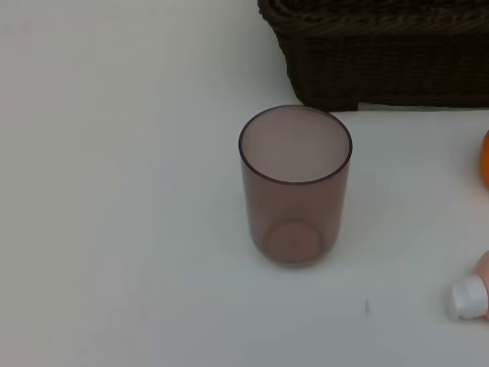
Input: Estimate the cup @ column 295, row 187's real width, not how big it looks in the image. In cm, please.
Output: 6.6
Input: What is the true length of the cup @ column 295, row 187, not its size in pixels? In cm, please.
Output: 11.0
